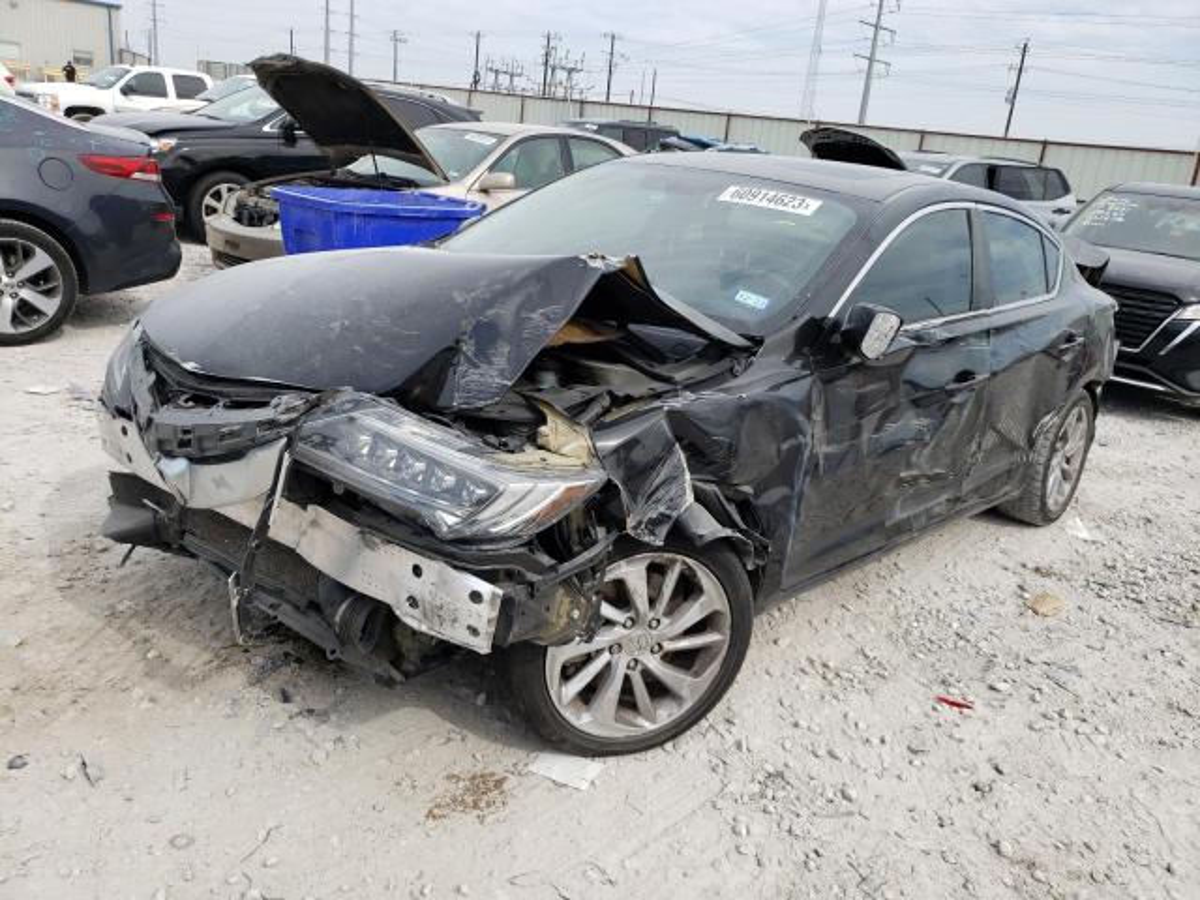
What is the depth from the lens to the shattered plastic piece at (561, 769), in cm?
271.7
